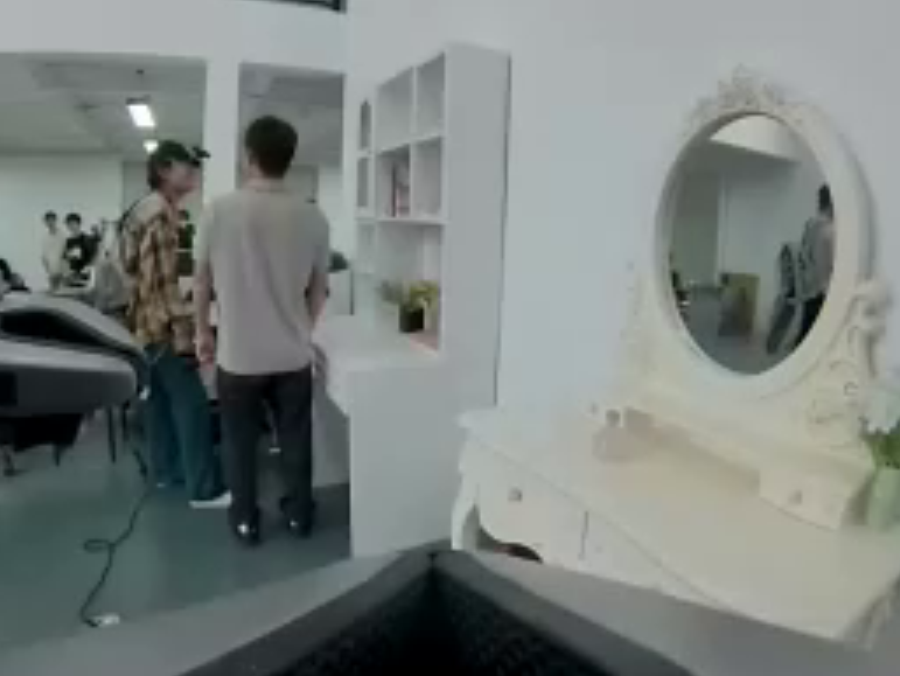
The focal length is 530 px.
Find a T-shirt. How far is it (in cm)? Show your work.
Position in the image: (264, 239)
Opposite edges: (264, 190), (264, 373)
Span in the image = 373 - 190 = 183 px
True span ≈ 66.3 cm
Depth = focal length · true span / span in the image = 530 · 66.3 / 183 = 192.0 cm
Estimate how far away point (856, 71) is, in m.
0.814
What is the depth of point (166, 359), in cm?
215.4
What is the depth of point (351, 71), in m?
3.405
